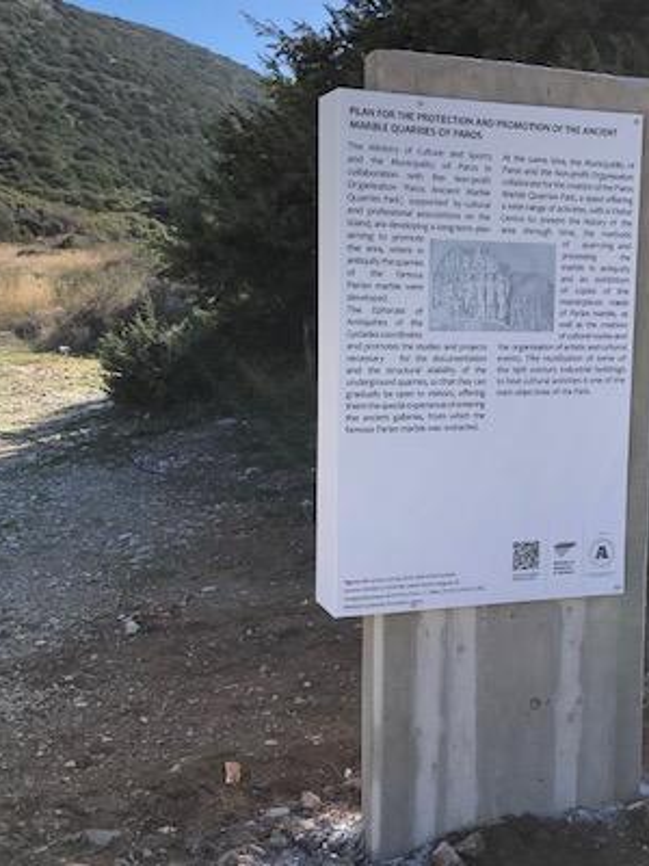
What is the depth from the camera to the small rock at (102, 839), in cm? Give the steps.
Opposite edges: (83, 835), (121, 835)
Real size across the view ≈ 11.2 cm
Size in the image = 121 − 83 = 38 px
Focal length ≈ 1180 px
Distance from the camera = focal length × real size / size in the image = 1180 × 11.2 / 38 = 347.8 cm
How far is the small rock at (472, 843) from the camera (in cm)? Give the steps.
Opposite edges: (458, 853), (485, 837)
Real size across the view ≈ 8.5 cm
Size in the image = √((485 − 458)² + (853 − 837)²) = 31 px
Distance from the camera = focal length × real size / size in the image = 1180 × 8.5 / 31 = 323.5 cm
